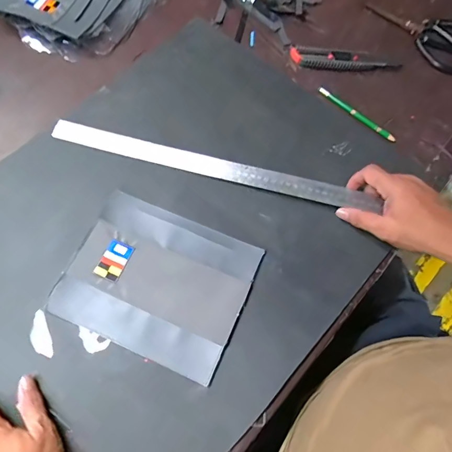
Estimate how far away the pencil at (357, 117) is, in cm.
55.4
